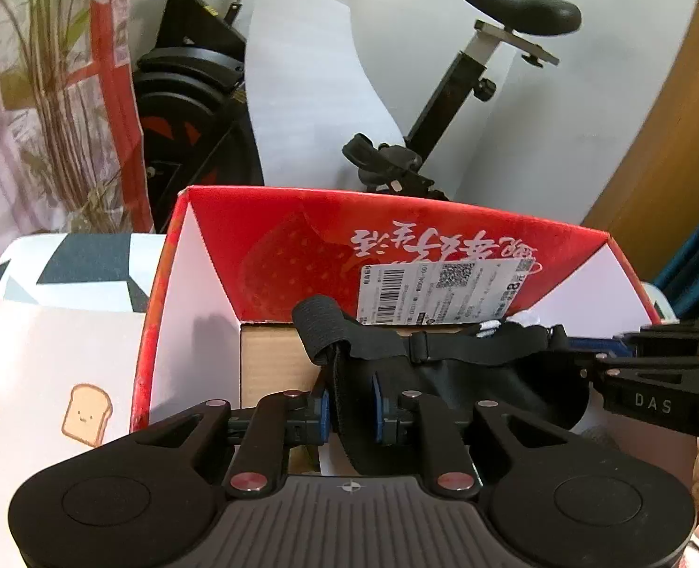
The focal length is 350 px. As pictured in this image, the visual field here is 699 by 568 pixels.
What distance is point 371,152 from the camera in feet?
1.859

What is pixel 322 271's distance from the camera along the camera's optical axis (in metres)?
0.218

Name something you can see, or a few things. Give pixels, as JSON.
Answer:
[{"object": "black webbing strap", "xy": [477, 349]}]

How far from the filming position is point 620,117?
18.29 inches

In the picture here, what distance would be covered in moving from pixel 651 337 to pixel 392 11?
36.35 inches

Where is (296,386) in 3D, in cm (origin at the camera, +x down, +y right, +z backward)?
(7.2, -3.7, -23.6)

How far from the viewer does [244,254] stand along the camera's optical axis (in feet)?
0.650

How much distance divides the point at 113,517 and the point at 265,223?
0.160 meters

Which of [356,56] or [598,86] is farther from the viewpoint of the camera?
[356,56]

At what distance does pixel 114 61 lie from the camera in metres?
0.385

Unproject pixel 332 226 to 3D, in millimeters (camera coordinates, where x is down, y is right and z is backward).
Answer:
(-32, -10, -192)

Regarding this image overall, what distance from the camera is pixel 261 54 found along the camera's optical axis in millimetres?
545

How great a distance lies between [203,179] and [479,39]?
2.220 ft

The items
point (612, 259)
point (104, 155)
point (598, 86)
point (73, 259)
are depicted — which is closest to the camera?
point (612, 259)

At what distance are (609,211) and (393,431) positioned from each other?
0.659 meters

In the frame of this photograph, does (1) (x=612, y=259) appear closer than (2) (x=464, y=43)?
Yes

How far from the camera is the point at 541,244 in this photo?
227 mm

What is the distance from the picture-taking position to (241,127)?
64.7 cm
